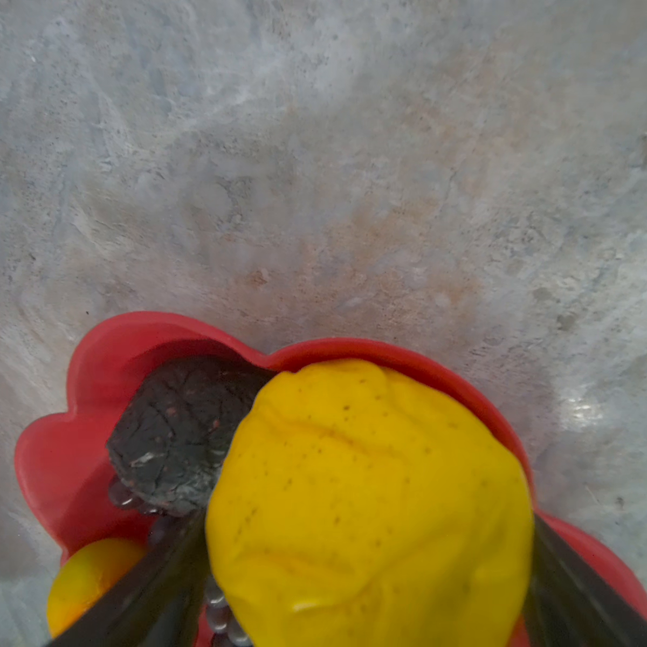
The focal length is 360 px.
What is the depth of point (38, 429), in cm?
13.9
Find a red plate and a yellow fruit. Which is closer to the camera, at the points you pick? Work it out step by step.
Red plate: at (63, 470), depth ≈ 16.2 cm
Yellow fruit: at (369, 524), depth ≈ 6.6 cm
Depths: 6.6 < 16.2
Closer: yellow fruit
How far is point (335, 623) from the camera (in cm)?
6.3
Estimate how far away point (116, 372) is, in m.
0.131
